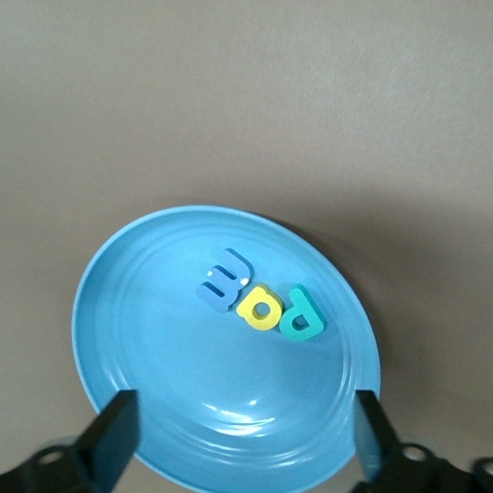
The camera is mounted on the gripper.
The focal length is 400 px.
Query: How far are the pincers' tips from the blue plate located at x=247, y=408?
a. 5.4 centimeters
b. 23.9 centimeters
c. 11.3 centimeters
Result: c
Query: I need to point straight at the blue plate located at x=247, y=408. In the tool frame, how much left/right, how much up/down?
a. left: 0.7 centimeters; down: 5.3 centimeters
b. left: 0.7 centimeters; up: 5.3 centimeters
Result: a
